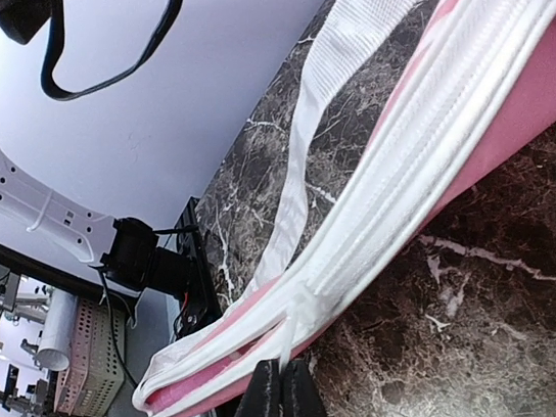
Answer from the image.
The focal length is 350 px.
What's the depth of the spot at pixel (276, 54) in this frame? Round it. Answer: 60 cm, roughly.
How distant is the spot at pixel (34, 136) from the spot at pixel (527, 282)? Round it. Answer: Roughly 69 cm in a straight line.
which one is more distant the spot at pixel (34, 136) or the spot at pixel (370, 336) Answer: That's the spot at pixel (34, 136).
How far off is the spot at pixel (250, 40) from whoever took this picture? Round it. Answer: Its depth is about 58 cm.
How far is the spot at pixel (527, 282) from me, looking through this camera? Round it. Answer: Depth: 15 cm.
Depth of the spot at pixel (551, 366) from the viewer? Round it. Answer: Estimated at 12 cm.
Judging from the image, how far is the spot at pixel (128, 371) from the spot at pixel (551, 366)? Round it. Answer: That's roughly 69 cm.
